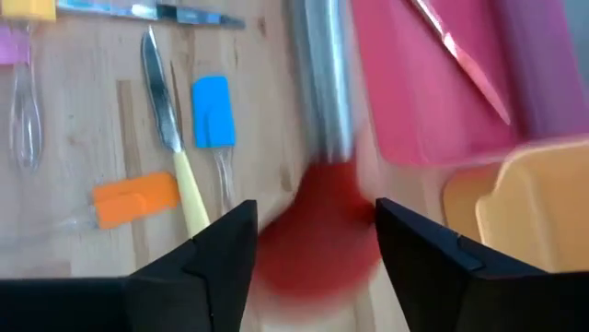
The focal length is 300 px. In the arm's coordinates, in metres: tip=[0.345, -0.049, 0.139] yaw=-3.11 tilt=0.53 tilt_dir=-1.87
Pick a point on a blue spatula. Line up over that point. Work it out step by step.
Blue spatula: pixel (212, 100)
Going straight down, the gripper lands at: (272, 209)
Error right in the image: about -0.053 m
Error up in the image: about 0.090 m
Image right, in the arm's axes = (cos(yaw), sin(yaw)) = (cos(-3.11), sin(-3.11)) = (-1.000, -0.032)
Image up, in the arm's axes = (-sin(yaw), cos(yaw)) = (0.032, -1.000)
Move = error right * image right + error up * image up = -0.053 * (-1.000, -0.032) + 0.090 * (0.032, -1.000) = (0.056, -0.088) m
Target = tip + move = (0.345, -0.049) + (0.056, -0.088) = (0.401, -0.137) m
Length of the move = sqrt(0.056^2 + (-0.088)^2) = 0.104 m
Lined up before the move (within 0.02 m)? 0.104 >= 0.02, so no
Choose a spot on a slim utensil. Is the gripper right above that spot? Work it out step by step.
Slim utensil: pixel (193, 206)
Going straight down, the gripper lands at: (272, 209)
Error right in the image: about -0.064 m
Error up in the image: about 0.002 m
Image right, in the arm's axes = (cos(yaw), sin(yaw)) = (cos(-3.11), sin(-3.11)) = (-1.000, -0.032)
Image up, in the arm's axes = (-sin(yaw), cos(yaw)) = (0.032, -1.000)
Move = error right * image right + error up * image up = -0.064 * (-1.000, -0.032) + 0.002 * (0.032, -1.000) = (0.064, 0.000) m
Target = tip + move = (0.345, -0.049) + (0.064, 0.000) = (0.409, -0.049) m
Length of the move = sqrt(0.064^2 + 0.000^2) = 0.064 m
Lined up (within 0.02 m)? 0.064 >= 0.02, so no
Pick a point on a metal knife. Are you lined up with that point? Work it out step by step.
Metal knife: pixel (185, 15)
Going straight down, the gripper lands at: (272, 209)
Error right in the image: about -0.079 m
Error up in the image: about 0.165 m
Image right, in the arm's axes = (cos(yaw), sin(yaw)) = (cos(-3.11), sin(-3.11)) = (-1.000, -0.032)
Image up, in the arm's axes = (-sin(yaw), cos(yaw)) = (0.032, -1.000)
Move = error right * image right + error up * image up = -0.079 * (-1.000, -0.032) + 0.165 * (0.032, -1.000) = (0.084, -0.162) m
Target = tip + move = (0.345, -0.049) + (0.084, -0.162) = (0.429, -0.211) m
Length of the move = sqrt(0.084^2 + (-0.162)^2) = 0.182 m
Lined up (within 0.02 m)? 0.182 >= 0.02, so no
